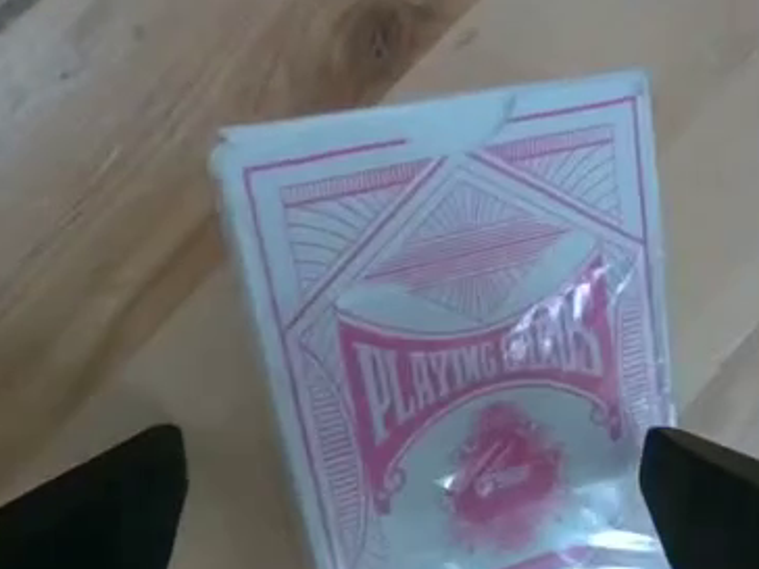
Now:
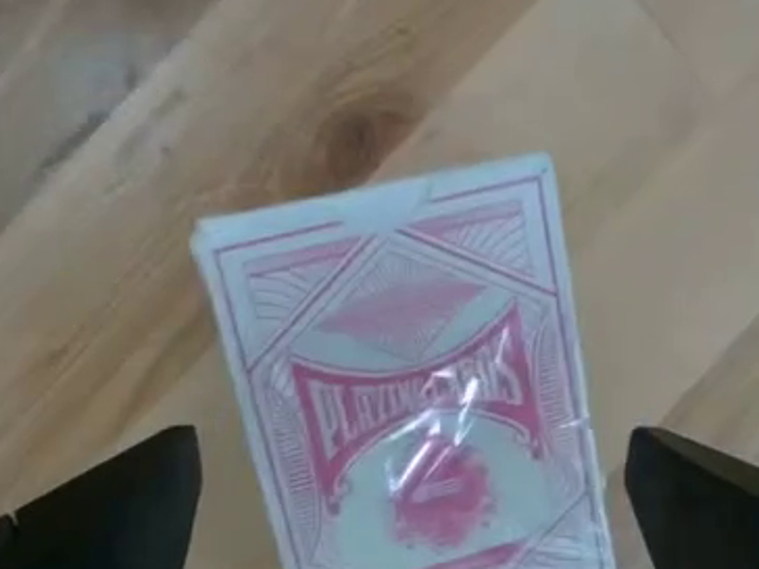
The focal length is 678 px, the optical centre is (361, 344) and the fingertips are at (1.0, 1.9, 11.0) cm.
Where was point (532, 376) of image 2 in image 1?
[615, 340]
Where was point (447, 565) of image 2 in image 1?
out of view
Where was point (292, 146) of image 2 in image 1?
[304, 39]
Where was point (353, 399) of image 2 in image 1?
[410, 367]
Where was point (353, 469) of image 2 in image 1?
[407, 456]
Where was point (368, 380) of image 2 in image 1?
[428, 344]
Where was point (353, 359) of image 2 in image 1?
[412, 317]
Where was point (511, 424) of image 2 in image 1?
[589, 398]
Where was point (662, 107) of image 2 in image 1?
[721, 23]
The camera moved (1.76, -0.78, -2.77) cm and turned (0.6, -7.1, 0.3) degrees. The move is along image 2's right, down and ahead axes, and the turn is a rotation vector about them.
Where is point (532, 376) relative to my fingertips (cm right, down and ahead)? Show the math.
In image 1: (615, 340)
Lens distortion: small
With the camera's turn undone = (615, 340) rotated by (-0.6, 7.1, -0.3) degrees = (716, 345)
Parallax in x = 716 - 532 = 184 px
Pixels from centre = 716 - 361 = 355 px
Depth = (focal length × move right - pixels from centre × move ahead) / parallax = (678 × 1.76 - 355 × (-2.77)) / 184 = (1193.28 - (-983.35)) / 184 = 2176.63 / 184 = 11.8 cm
Right of the camera = (x - centre x) × depth / focal length = (532 - 361) × 11.8 / 678 = 3.0 cm
Down from the camera = (y - centre y) × depth / focal length = (376 - 344) × 11.8 / 678 = 0.6 cm
From the fingertips = (right, down, depth) - fingertips = (3.0, 0.6, 11.8) - (1.0, 1.9, 11.0) = (2.0, -1.3, 0.8) cm
Would the fingertips close on that exact spot? maybe
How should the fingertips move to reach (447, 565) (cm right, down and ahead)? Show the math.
In image 1: out of view, so can't triangulate
Depth by eye ≈ 13.2 cm
Right of the camera = (x - centre x) × depth / focal length = (447 - 361) × 13.2 / 678 = 1.7 cm
Down from the camera = (y - centre y) × depth / focal length = (565 - 344) × 13.2 / 678 = 4.3 cm
From the fingertips = (right, down, depth) - fingertips = (1.7, 4.3, 13.2) - (1.0, 1.9, 11.0) = (0.7, 2.4, 2.2) cm
Would the fingertips close on that exact spot? no
